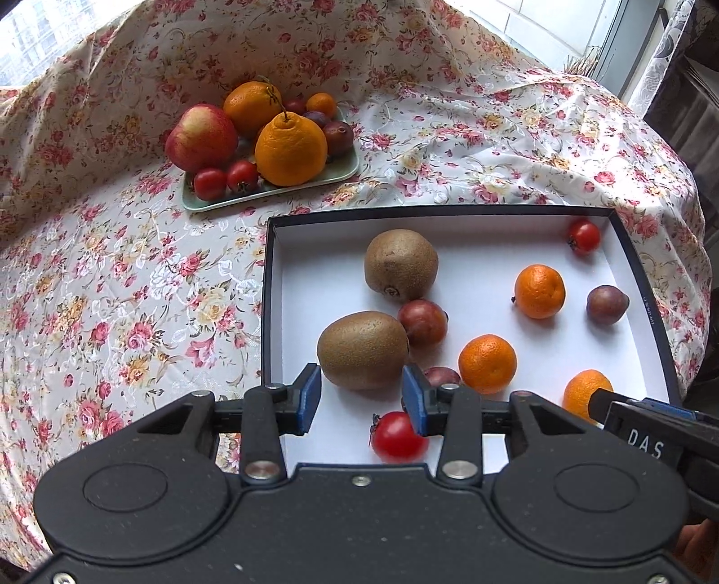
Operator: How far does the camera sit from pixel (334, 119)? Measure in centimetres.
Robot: 35.0
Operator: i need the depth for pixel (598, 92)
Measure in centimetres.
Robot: 36.4
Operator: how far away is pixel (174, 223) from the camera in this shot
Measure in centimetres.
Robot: 29.6
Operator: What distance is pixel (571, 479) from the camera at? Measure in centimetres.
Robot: 5.0
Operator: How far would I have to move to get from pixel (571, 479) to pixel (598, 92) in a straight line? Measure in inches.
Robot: 22.9
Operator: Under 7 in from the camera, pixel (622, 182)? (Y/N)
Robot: N
